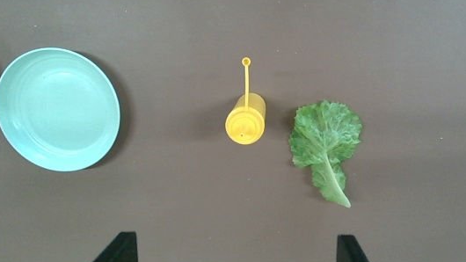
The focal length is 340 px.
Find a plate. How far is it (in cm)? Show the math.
Pixel: (55, 101)
Opposite edges: (11, 63), (103, 155)
Size in the image = sqrt((103 - 11)**2 + (155 - 63)**2) = 130 px
Actual size ~ 19.8 cm
Distance = focal length * actual size / size in the image = 340 * 19.8 / 130 = 51.8 cm
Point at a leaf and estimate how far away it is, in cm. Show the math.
Pixel: (325, 134)
Opposite edges: (317, 186), (330, 102)
Size in the image = sqrt((330 - 317)**2 + (186 - 102)**2) = 85 px
Actual size ~ 13.8 cm
Distance = focal length * actual size / size in the image = 340 * 13.8 / 85 = 55.2 cm
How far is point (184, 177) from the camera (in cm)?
57.6
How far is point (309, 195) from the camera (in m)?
0.578
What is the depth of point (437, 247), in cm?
58.9
